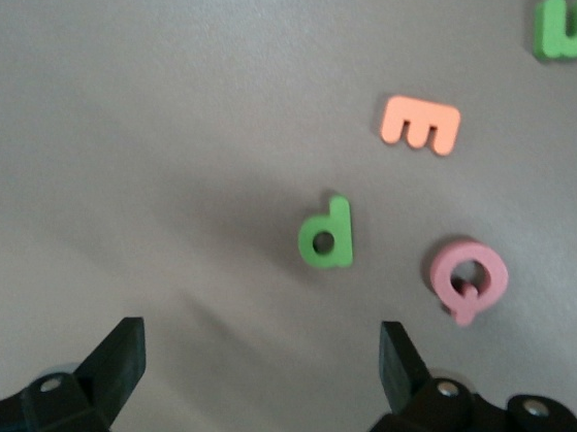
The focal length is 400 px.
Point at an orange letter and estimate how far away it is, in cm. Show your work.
Position in the image: (423, 114)
Opposite edges: (384, 116), (456, 133)
Span in the image = sqrt((456 - 384)^2 + (133 - 116)^2) = 74 px
True span: about 3.2 cm
Distance from the camera = focal length * true span / span in the image = 400 * 3.2 / 74 = 17.3 cm
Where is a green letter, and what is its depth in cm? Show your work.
Position in the image: (337, 225)
Opposite edges: (300, 233), (350, 230)
Span in the image = sqrt((350 - 300)^2 + (233 - 230)^2) = 50 px
True span: about 2.3 cm
Distance from the camera = focal length * true span / span in the image = 400 * 2.3 / 50 = 18.4 cm
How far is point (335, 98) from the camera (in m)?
0.181
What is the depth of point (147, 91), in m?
0.185
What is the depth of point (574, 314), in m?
0.188
